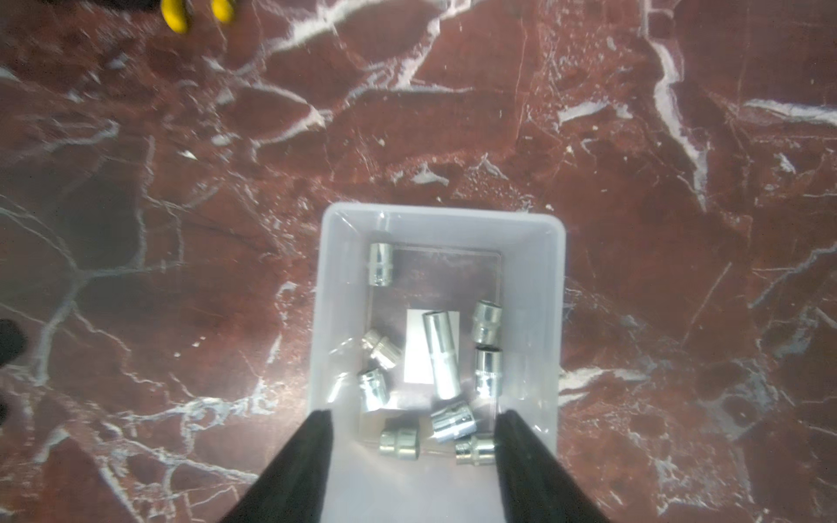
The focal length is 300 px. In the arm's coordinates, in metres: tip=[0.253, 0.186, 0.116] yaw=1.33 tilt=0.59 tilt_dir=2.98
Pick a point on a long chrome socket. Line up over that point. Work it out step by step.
Long chrome socket: pixel (437, 320)
Where the gripper would land: (420, 359)
Offset right in the picture ≈ 0.012 m
Offset up in the picture ≈ 0.024 m
Picture right, in the arm's axes = (cos(yaw), sin(yaw)) = (cos(1.33), sin(1.33)) = (0.238, 0.971)
Picture up, in the arm's axes = (-sin(yaw), cos(yaw)) = (-0.971, 0.238)
Move = offset right * picture right + offset up * picture up = 0.012 * (0.238, 0.971) + 0.024 * (-0.971, 0.238) = (-0.020, 0.017) m
Goal = tip + move = (0.253, 0.186) + (-0.020, 0.017) = (0.233, 0.203) m
Distance to move = sqrt((-0.020)^2 + 0.017^2) = 0.026 m
Already lined up (within 0.02 m)? 0.026 >= 0.02, so no
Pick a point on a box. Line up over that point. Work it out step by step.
Box: pixel (466, 256)
Where the gripper would land: (420, 359)
Offset right in the picture ≈ 0.031 m
Offset up in the picture ≈ 0.065 m
Picture right, in the arm's axes = (cos(yaw), sin(yaw)) = (cos(1.33), sin(1.33)) = (0.238, 0.971)
Picture up, in the arm's axes = (-sin(yaw), cos(yaw)) = (-0.971, 0.238)
Move = offset right * picture right + offset up * picture up = 0.031 * (0.238, 0.971) + 0.065 * (-0.971, 0.238) = (-0.056, 0.046) m
Goal = tip + move = (0.253, 0.186) + (-0.056, 0.046) = (0.197, 0.232) m
Distance to move = sqrt((-0.056)^2 + 0.046^2) = 0.072 m
Already lined up (within 0.02 m)? 0.072 >= 0.02, so no
